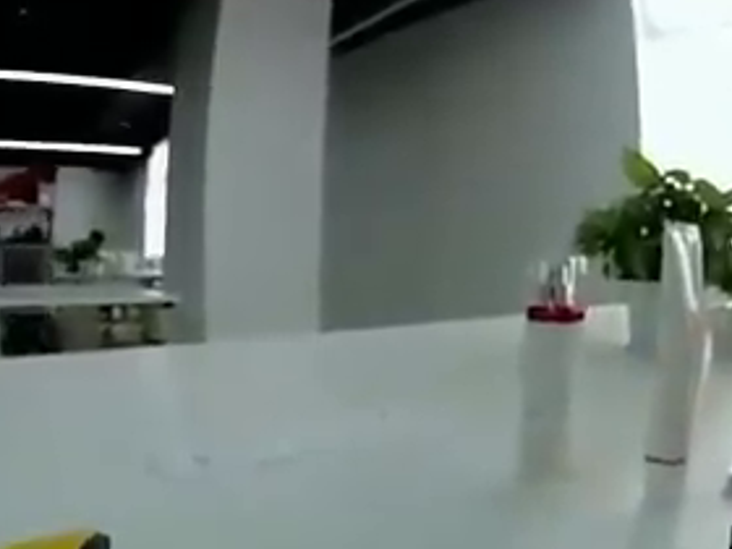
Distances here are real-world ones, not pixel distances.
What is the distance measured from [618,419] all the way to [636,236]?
0.493 meters

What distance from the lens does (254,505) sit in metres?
0.351

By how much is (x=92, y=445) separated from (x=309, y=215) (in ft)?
8.789

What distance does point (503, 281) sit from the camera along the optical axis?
2.944 meters

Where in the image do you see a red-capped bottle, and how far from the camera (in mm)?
(550, 385), 385 mm

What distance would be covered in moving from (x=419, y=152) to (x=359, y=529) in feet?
10.893

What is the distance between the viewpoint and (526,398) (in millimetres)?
397

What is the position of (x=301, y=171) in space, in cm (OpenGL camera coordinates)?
(-36.0, 57.3, -303.7)

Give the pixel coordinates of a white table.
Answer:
[278,516]

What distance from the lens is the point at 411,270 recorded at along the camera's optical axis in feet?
11.614

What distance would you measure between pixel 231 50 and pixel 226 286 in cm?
125.6

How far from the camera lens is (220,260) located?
276.1cm

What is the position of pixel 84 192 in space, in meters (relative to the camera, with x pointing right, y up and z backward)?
(-2.692, 0.786, -4.762)

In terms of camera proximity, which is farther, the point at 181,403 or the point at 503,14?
the point at 503,14

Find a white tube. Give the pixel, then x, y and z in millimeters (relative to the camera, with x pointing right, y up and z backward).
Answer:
(675, 367), at (197, -59, -311)

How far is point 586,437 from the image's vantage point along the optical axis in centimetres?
48.1

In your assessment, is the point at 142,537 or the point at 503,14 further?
the point at 503,14

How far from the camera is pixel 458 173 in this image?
3209 millimetres

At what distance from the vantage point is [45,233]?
4657mm

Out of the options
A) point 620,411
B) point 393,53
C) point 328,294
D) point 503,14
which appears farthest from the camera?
point 328,294
